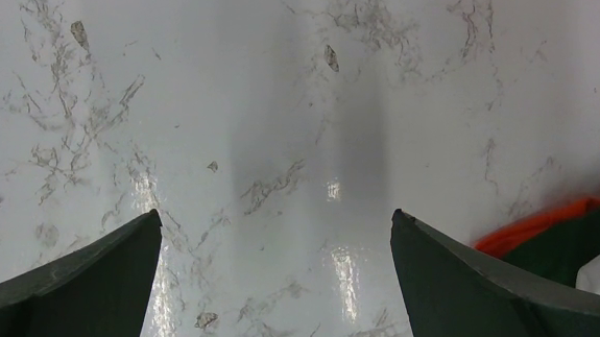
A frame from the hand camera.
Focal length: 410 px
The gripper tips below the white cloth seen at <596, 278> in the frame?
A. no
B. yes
A
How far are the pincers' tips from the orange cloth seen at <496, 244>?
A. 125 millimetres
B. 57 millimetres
A
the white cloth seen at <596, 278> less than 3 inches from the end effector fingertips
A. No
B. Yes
A
